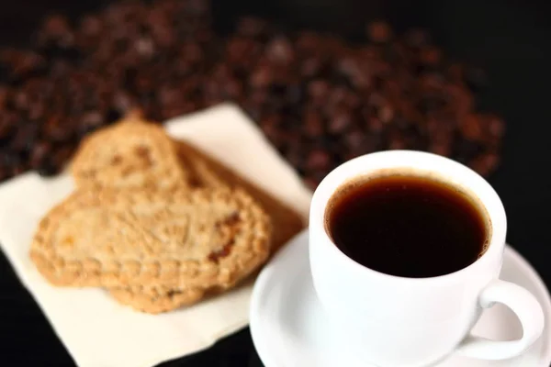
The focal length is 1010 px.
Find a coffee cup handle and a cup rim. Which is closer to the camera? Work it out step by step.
Coffee cup handle: pixel (521, 310), depth ≈ 31.7 cm
Cup rim: pixel (410, 155), depth ≈ 36.2 cm
Comparison: 31.7 < 36.2
Closer to the camera: coffee cup handle
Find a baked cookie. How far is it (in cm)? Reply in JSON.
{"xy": [151, 238], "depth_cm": 38.1}
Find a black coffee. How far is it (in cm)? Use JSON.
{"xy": [406, 225], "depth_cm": 35.1}
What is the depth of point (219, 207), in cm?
39.5
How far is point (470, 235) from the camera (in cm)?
34.3
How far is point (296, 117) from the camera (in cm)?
50.9
